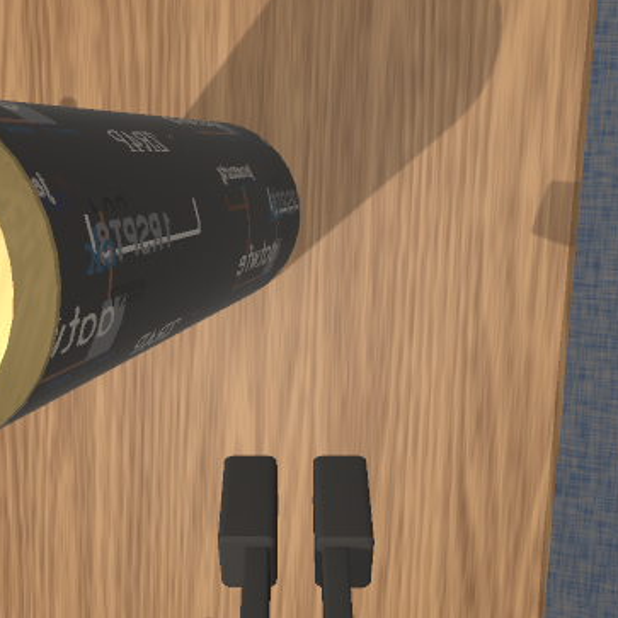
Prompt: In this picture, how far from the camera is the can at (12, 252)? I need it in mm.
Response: 101 millimeters.

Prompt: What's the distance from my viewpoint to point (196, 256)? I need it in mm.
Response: 151 millimeters.

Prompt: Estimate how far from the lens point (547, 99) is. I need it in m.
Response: 0.205 meters.

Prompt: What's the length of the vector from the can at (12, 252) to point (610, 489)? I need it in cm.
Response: 115.5 centimeters.

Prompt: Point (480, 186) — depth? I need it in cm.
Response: 21.4 centimeters.

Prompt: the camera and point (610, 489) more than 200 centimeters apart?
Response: No.

